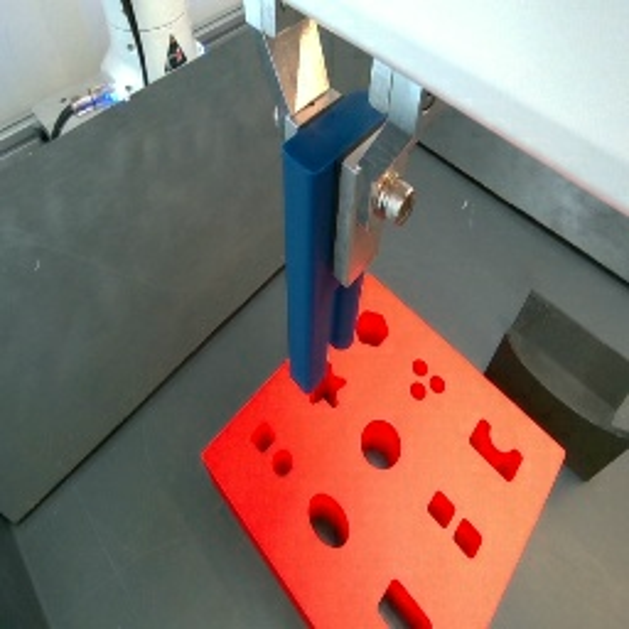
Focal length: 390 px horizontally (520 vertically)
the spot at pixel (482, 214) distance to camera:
550 millimeters
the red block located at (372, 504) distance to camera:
315 millimeters
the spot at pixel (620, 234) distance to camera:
481 millimeters
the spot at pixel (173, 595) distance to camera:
328 millimeters
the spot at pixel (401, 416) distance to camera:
352 millimeters
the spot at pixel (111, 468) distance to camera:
381 millimeters
